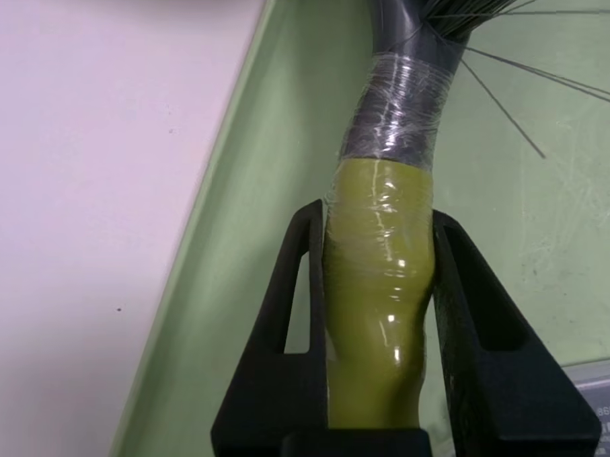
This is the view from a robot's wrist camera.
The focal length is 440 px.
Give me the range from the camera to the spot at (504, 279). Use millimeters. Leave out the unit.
146
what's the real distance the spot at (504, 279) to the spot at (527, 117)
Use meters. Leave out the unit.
0.060
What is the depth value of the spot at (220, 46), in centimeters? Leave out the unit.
16.7
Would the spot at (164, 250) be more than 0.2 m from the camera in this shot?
No
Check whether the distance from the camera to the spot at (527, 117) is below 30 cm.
Yes
